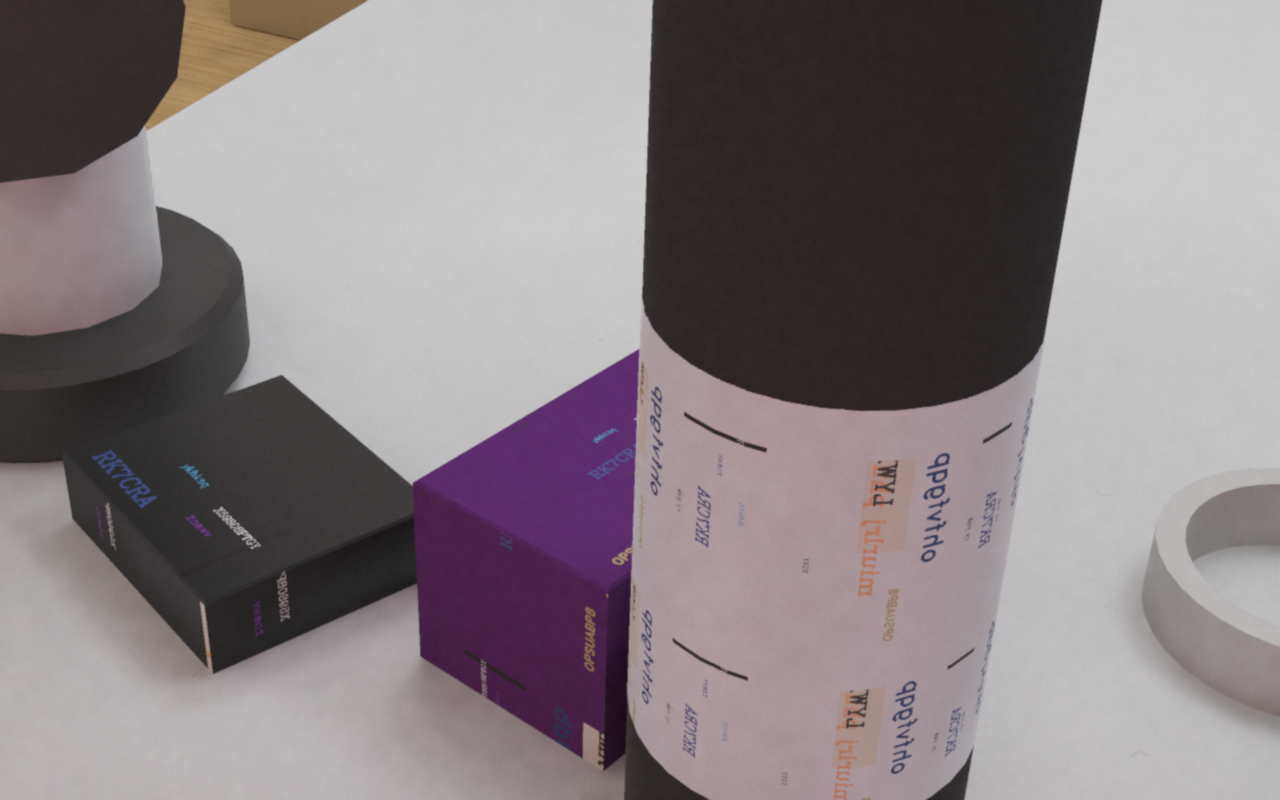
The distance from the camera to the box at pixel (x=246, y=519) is 548 mm.
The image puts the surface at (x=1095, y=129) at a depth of 863 mm.
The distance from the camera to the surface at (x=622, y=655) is 485 mm.
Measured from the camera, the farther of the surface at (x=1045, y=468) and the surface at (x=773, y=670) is the surface at (x=1045, y=468).
